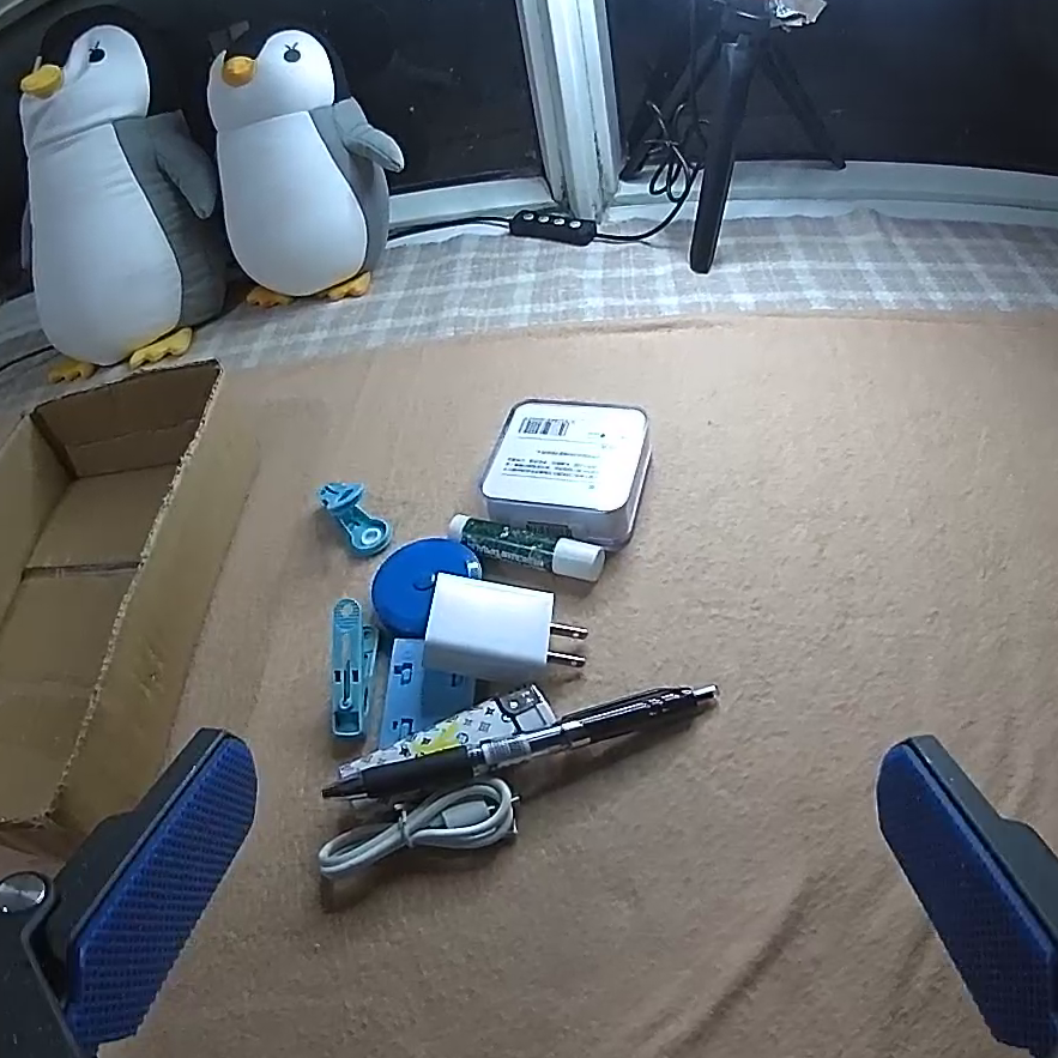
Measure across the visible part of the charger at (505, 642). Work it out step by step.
Actual size: about 3.7 cm
Edges: (498, 682), (517, 586)
Size in the image = sqrt((517 - 498)^2 + (682 - 586)^2) = 98 px
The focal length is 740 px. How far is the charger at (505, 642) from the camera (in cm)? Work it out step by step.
Distance = focal length * actual size / size in the image = 740 * 3.7 / 98 = 27.9 cm
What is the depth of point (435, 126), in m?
0.541
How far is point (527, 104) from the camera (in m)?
0.527
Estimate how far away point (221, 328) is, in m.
0.528
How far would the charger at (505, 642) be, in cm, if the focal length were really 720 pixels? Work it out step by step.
Distance = focal length * actual size / size in the image = 720 * 3.7 / 98 = 27.2 cm
